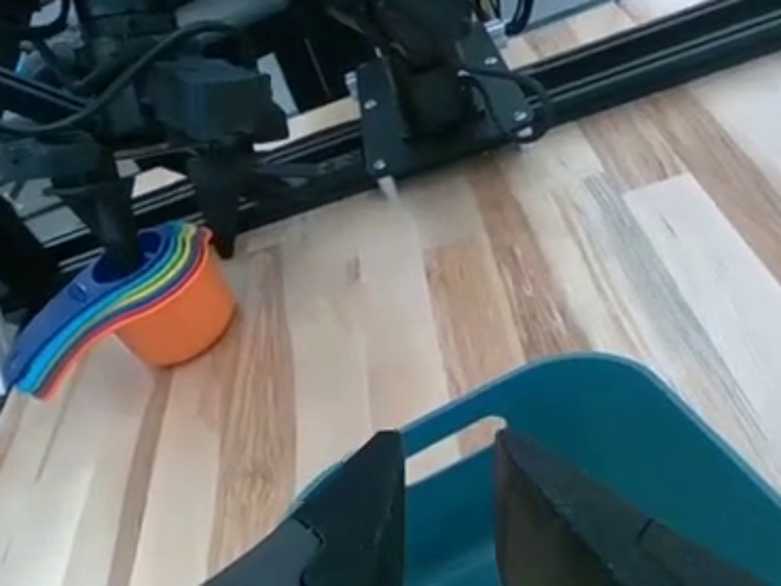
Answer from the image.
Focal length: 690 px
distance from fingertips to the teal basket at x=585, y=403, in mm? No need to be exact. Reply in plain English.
Close to 163 mm.
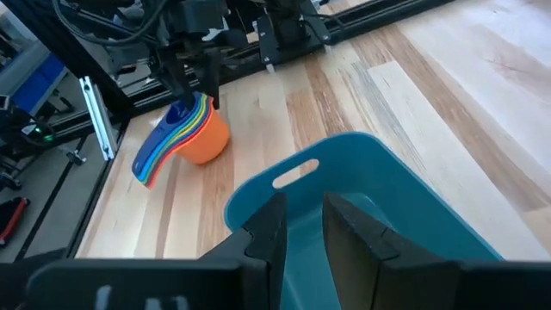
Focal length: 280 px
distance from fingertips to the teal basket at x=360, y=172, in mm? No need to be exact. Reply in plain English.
Close to 170 mm.
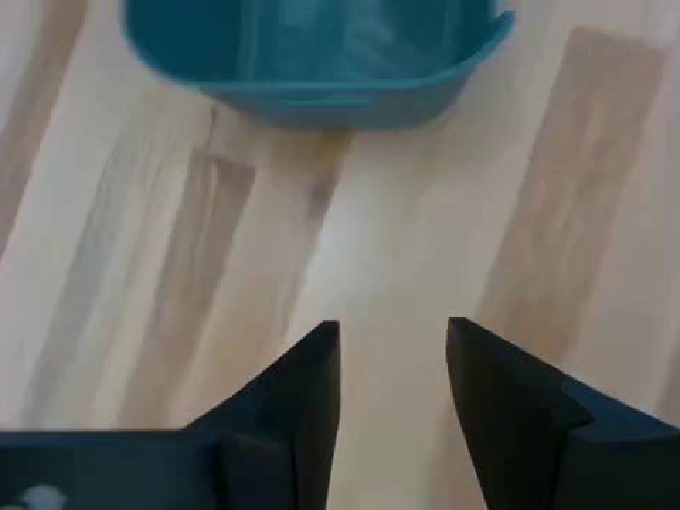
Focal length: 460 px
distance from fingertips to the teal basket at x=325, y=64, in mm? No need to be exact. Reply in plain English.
Close to 175 mm.
